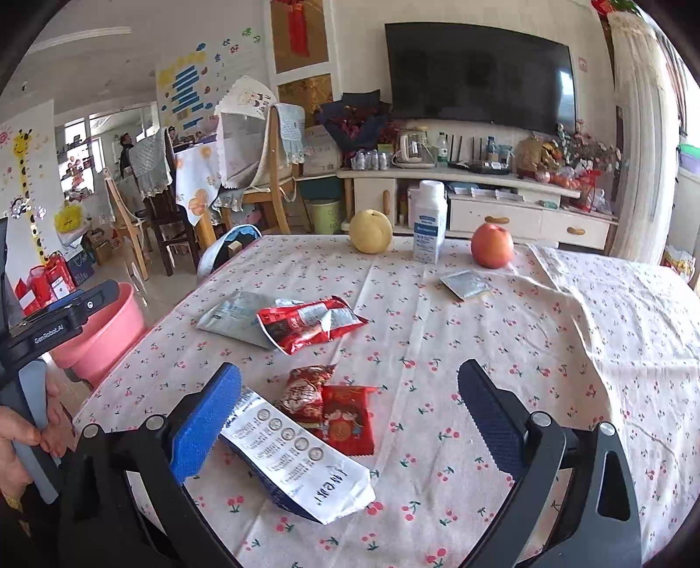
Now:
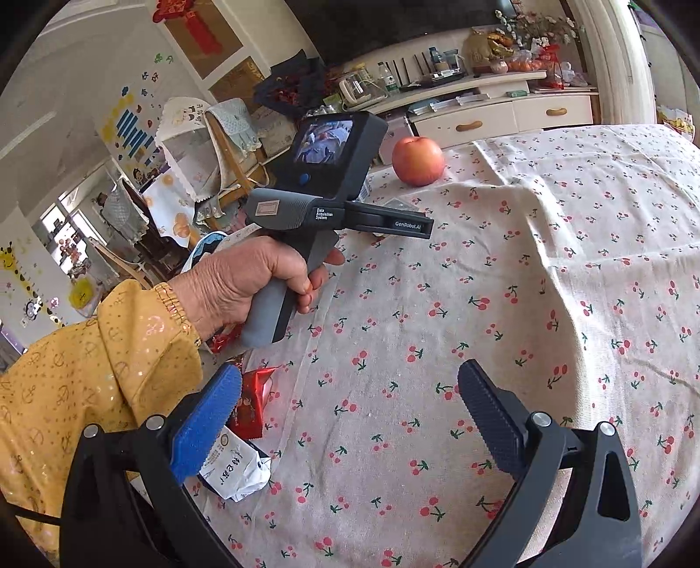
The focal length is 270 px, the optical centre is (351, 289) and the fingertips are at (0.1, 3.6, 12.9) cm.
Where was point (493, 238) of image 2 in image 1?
[549, 328]
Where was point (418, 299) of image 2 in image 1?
[500, 359]
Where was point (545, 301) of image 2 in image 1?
[585, 378]
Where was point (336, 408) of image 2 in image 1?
[440, 434]
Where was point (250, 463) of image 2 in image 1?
[359, 481]
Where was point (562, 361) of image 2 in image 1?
[595, 416]
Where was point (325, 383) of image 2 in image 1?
[426, 411]
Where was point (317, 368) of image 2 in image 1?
[416, 397]
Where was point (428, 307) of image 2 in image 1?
[508, 366]
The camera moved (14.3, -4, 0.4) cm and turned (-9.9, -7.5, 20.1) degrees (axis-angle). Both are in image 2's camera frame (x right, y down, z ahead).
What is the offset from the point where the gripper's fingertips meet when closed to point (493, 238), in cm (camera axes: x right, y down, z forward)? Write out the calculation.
In image 1: (549, 328)
Lens distortion: too large to triangulate
Depth ≈ 23.3 cm
Right of the camera ≈ 13.7 cm
Down from the camera ≈ -5.0 cm
Offset = (right, down, depth) − fingertips = (13.7, -5.0, 23.3) − (0.1, 3.6, 12.9) = (13.6, -8.6, 10.4) cm
Between the fingers? no
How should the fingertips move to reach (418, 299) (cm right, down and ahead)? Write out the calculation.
In image 1: (500, 359)
Lens distortion: too large to triangulate
Depth ≈ 22.9 cm
Right of the camera = (x − centre x) × depth / focal length = (418 − 351) × 22.9 / 270 = 5.7 cm
Down from the camera = (y − centre y) × depth / focal length = (299 − 289) × 22.9 / 270 = 0.8 cm
Offset = (right, down, depth) − fingertips = (5.7, 0.8, 22.9) − (0.1, 3.6, 12.9) = (5.6, -2.8, 10.0) cm
Between the fingers? no
